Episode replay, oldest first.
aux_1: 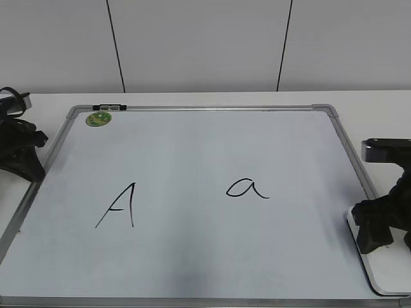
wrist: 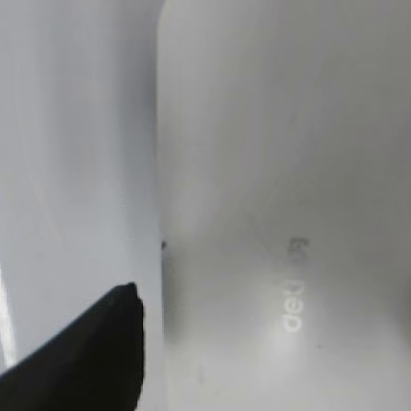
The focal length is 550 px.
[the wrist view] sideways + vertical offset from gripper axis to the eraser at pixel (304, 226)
Go 0.5 cm right and 1.7 cm up.
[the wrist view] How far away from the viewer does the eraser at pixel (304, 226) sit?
Maybe 12.5 cm.
